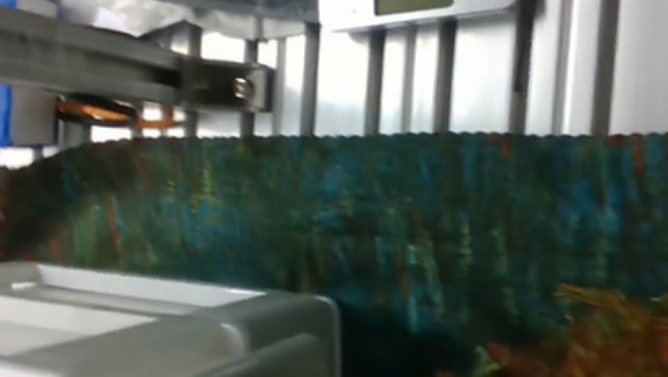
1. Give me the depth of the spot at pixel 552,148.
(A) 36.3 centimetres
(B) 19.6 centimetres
A
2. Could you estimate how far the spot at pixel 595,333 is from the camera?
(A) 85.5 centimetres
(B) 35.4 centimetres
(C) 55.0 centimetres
B
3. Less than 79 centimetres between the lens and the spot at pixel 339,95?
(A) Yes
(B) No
A
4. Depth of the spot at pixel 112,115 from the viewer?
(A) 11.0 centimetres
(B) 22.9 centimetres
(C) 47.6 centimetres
C
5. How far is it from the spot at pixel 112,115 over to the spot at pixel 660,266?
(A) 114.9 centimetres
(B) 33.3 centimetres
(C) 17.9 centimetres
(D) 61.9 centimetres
B
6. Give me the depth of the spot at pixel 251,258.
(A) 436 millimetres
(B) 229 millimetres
A
